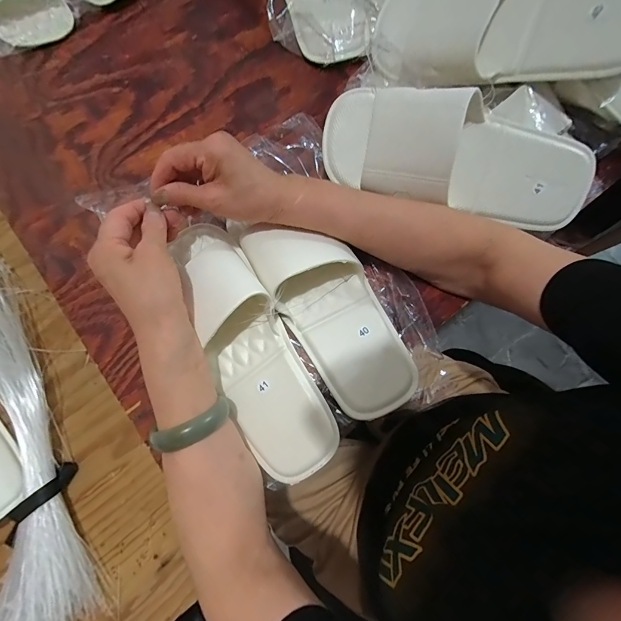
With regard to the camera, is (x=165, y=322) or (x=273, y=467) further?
(x=273, y=467)

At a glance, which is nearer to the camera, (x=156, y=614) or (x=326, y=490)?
(x=156, y=614)

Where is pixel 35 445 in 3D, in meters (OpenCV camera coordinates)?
(-0.293, 0.143, 0.355)

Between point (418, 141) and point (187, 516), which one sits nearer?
point (187, 516)

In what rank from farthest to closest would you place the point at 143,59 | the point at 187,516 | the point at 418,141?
the point at 143,59, the point at 418,141, the point at 187,516

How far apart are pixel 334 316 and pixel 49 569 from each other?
1.214ft

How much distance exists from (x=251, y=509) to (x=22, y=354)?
0.313 metres

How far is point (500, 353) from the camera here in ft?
3.284

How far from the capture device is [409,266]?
0.342 meters

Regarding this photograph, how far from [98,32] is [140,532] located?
631mm

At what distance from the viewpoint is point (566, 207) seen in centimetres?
35.6

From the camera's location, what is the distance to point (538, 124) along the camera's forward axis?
14.56 inches

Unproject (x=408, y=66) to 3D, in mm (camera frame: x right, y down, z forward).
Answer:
(109, -269, 368)

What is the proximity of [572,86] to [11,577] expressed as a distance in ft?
2.503

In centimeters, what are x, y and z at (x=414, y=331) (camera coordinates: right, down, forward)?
(10.4, 2.1, 33.3)

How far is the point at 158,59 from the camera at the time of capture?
43.6 centimetres

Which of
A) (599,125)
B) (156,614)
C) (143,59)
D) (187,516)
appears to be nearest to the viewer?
(187,516)

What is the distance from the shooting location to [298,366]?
0.318 metres

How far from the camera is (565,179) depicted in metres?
0.347

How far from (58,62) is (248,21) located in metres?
0.257

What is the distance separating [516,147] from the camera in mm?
337

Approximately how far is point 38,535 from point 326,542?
0.327 meters

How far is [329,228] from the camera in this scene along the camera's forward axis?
0.321 metres
